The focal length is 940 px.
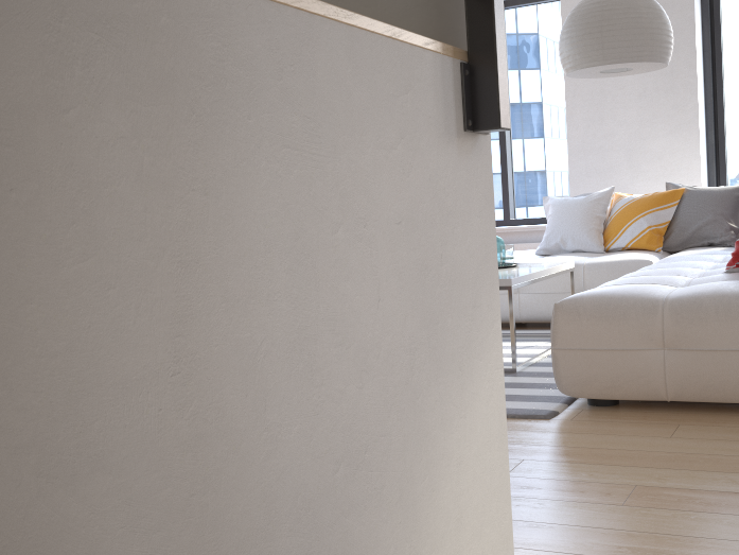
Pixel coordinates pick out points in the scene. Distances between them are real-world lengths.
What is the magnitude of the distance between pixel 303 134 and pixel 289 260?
161 mm

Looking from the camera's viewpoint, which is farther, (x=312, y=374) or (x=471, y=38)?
(x=471, y=38)

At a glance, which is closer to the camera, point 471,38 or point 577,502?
point 471,38

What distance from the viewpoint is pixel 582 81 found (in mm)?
7340

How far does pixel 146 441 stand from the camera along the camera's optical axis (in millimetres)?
886

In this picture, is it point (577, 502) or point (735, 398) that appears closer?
point (577, 502)

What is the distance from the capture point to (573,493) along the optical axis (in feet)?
8.23

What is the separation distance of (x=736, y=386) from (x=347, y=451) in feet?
7.84

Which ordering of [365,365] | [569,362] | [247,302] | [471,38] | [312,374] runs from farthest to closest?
[569,362], [471,38], [365,365], [312,374], [247,302]

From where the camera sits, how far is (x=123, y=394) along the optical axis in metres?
0.86

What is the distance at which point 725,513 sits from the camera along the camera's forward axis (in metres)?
2.28

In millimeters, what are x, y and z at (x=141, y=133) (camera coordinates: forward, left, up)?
(893, 216, 137)

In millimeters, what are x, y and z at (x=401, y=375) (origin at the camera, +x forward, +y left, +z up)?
(1385, -47, -144)

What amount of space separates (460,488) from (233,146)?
2.63ft

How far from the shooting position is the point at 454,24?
5.66ft

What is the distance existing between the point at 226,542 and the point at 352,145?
0.55 metres

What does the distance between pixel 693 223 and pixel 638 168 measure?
1371 mm

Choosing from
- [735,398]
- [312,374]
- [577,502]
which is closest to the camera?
[312,374]

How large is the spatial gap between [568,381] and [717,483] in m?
1.02

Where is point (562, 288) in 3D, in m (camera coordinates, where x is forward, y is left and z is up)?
(5.67, -1.16, -0.06)

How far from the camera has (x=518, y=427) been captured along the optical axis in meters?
3.30

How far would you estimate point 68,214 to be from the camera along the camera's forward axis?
31.8 inches

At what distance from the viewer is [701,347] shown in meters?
3.27
